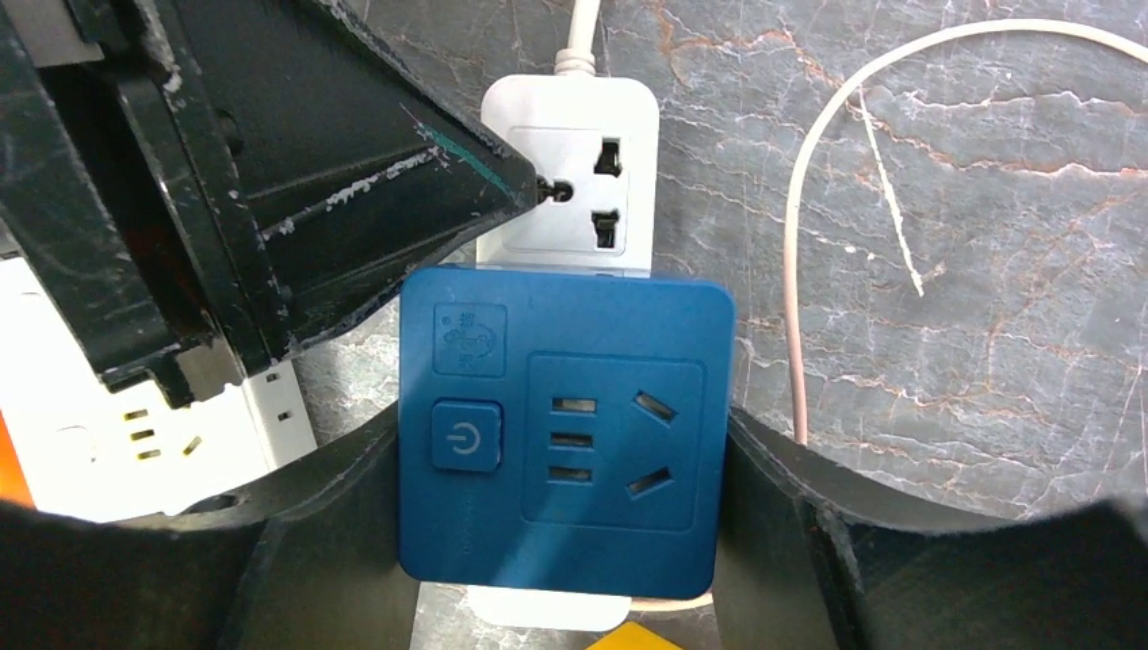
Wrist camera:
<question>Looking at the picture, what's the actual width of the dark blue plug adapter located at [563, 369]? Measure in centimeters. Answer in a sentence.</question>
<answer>In reality, the dark blue plug adapter located at [563, 369] is 5.8 cm wide.</answer>
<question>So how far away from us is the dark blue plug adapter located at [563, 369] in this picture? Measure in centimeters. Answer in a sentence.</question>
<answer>Relative to the camera, the dark blue plug adapter located at [563, 369] sits at a depth of 10.2 cm.</answer>
